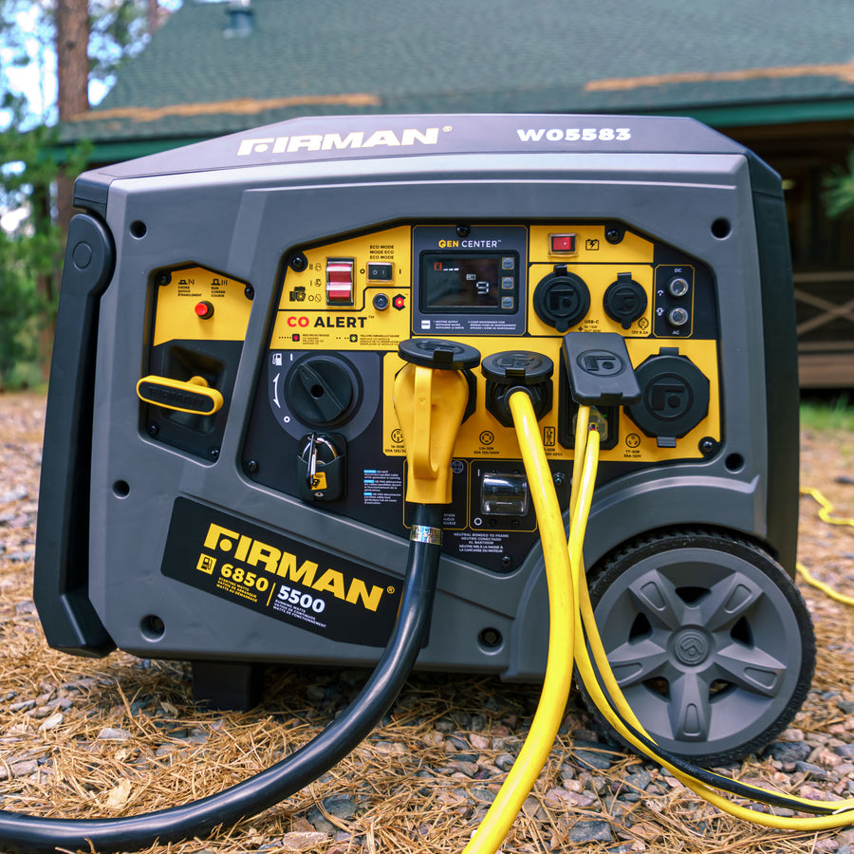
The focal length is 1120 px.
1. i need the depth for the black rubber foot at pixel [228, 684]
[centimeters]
97.1 cm
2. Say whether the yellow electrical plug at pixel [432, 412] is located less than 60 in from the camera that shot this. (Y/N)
Y
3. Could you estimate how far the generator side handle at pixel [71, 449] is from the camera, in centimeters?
94.3 cm
